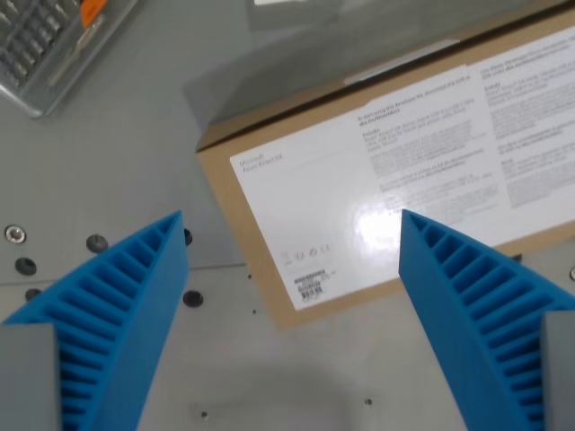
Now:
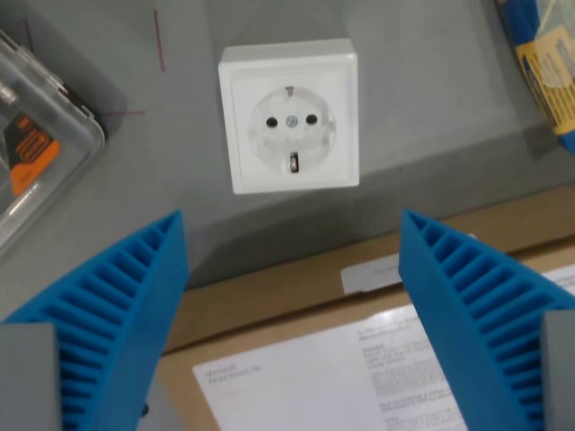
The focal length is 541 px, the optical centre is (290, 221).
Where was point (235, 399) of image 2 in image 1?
[264, 185]
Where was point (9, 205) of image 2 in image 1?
[80, 37]
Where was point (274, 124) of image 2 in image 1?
out of view
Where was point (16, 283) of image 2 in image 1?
[82, 121]
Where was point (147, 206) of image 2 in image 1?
[185, 44]
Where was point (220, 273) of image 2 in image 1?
[246, 104]
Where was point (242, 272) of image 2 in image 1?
[263, 103]
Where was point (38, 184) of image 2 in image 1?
[102, 18]
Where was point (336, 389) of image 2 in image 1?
[344, 172]
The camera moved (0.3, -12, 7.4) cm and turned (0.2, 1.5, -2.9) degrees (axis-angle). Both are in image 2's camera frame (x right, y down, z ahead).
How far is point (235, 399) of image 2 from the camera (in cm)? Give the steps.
In image 1: (264, 185)
Lens distortion: small
Without the rotation = (264, 185) rotated by (-0.2, -1.5, 2.9) degrees = (252, 185)
Shift in y = 185 − 399 = -214 px
Pixels from centre = 185 − 221 = -36 px
Depth = (focal length × move down − pixels from centre × move ahead) ÷ shift = (541 × (-12) − (-36) × 7.4) ÷ (-214) = (-6492 − (-266.4)) ÷ (-214) = -6225.6 ÷ (-214) = 29.1 cm
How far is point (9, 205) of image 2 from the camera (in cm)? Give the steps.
In image 1: (80, 37)
Lens distortion: small
Without the rotation = (80, 37) rotated by (-0.2, -1.5, 2.9) degrees = (73, 26)
Shift in y = 26 − 205 = -179 px
Pixels from centre = 26 − 221 = -195 px
Depth = (focal length × move down − pixels from centre × move ahead) ÷ shift = (541 × (-12) − (-195) × 7.4) ÷ (-179) = (-6492 − (-1443)) ÷ (-179) = -5049 ÷ (-179) = 28.2 cm
